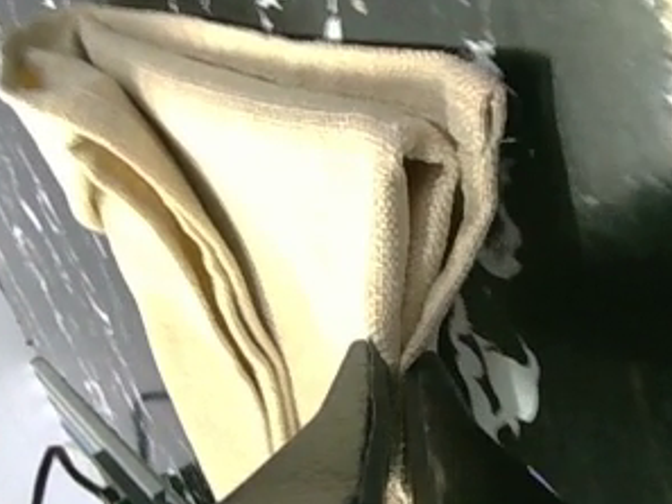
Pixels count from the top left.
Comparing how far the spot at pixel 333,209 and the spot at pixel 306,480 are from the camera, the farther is the spot at pixel 333,209.
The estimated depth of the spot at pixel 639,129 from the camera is 102 mm.
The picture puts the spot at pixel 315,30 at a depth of 154 mm.
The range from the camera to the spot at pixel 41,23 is 222 mm.
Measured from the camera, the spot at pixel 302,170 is 157 mm away.
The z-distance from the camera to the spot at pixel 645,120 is 100 mm.
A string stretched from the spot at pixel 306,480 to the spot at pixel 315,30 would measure 90 mm.
